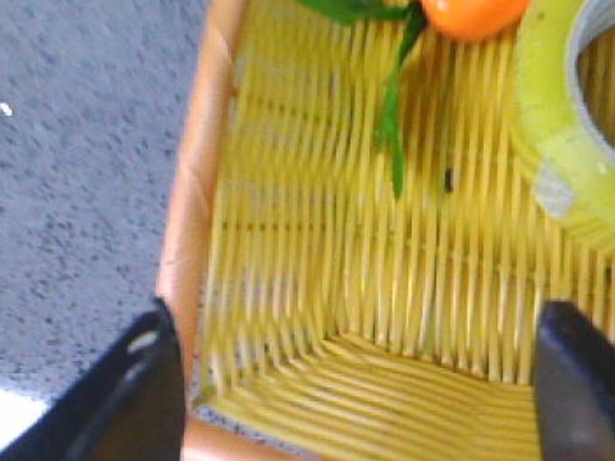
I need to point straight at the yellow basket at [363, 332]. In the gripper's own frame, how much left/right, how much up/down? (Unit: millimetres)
6 millimetres to the right; 91 millimetres down.

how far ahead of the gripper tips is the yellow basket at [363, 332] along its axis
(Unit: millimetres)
Around 146 millimetres.

